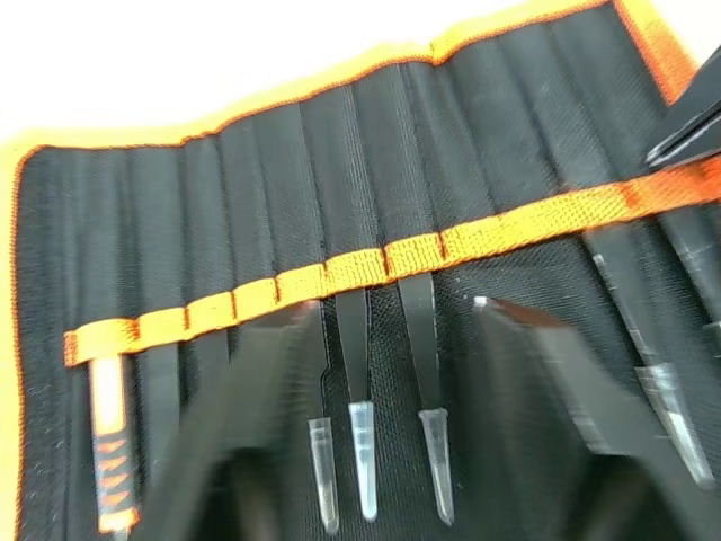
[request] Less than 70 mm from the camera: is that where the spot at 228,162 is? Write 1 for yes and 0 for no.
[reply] 0
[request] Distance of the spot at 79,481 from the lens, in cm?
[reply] ~11.5 cm
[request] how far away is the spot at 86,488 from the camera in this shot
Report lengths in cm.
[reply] ~11.4 cm
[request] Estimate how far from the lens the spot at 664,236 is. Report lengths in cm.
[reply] ~10.5 cm
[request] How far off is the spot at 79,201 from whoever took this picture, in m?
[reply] ~0.138 m
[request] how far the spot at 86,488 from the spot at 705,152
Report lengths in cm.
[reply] ~17.1 cm
